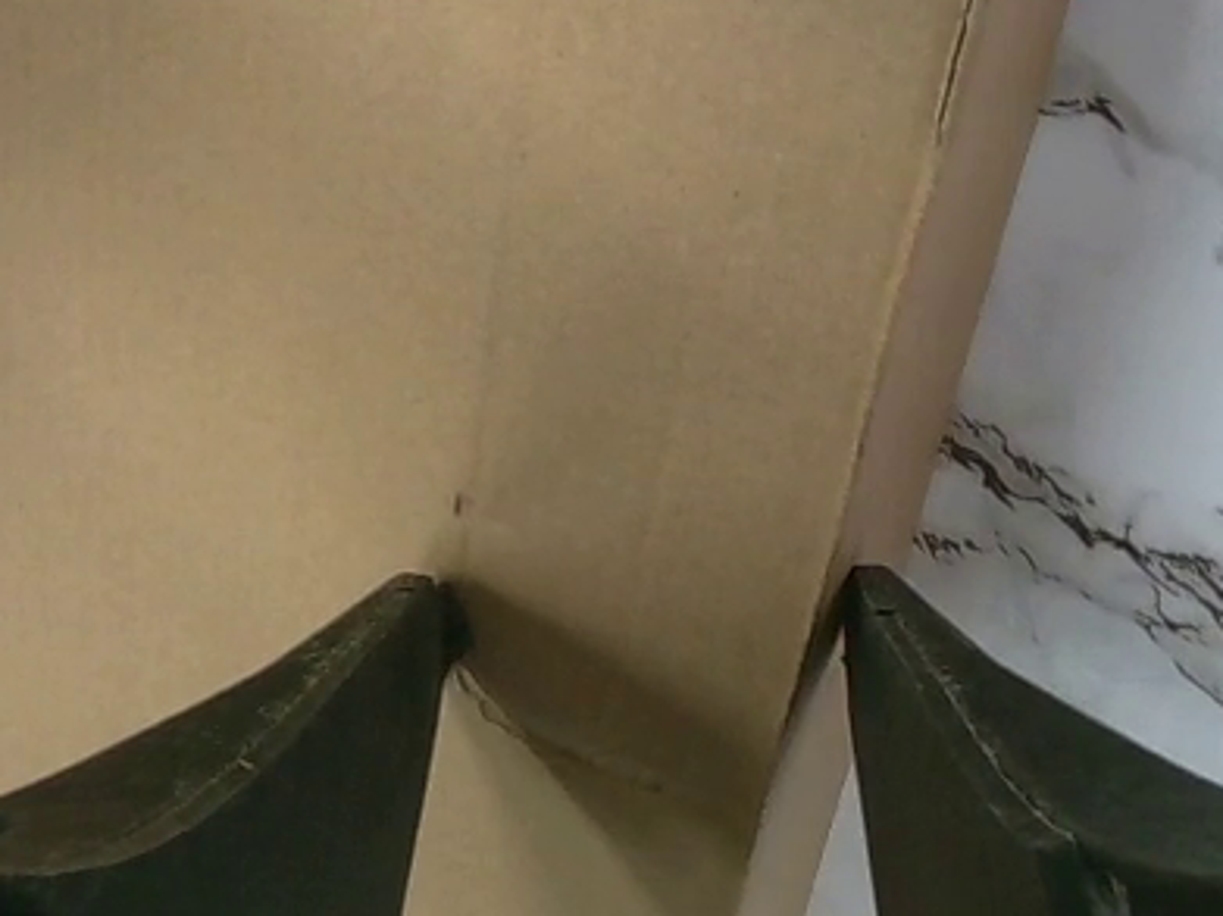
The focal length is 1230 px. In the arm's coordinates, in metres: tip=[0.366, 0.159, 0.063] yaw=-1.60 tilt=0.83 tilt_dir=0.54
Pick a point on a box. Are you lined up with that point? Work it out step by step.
Box: at (301, 117)
Going straight down, the gripper lands at: (633, 597)
Error right in the picture ≈ -0.034 m
Error up in the picture ≈ 0.057 m
Picture right, in the arm's axes = (cos(yaw), sin(yaw)) = (cos(-1.60), sin(-1.60)) = (-0.029, -1.000)
Picture up, in the arm's axes = (-sin(yaw), cos(yaw)) = (1.000, -0.029)
Move = error right × picture right + error up × picture up = -0.034 × (-0.029, -1.000) + 0.057 × (1.000, -0.029) = (0.058, 0.032) m
New position = tip + move = (0.366, 0.159) + (0.058, 0.032) = (0.424, 0.191) m
Distance to move = √(0.058² + 0.032²) = 0.066 m
Lined up (within 0.02 m)? 0.066 ≥ 0.02, so no
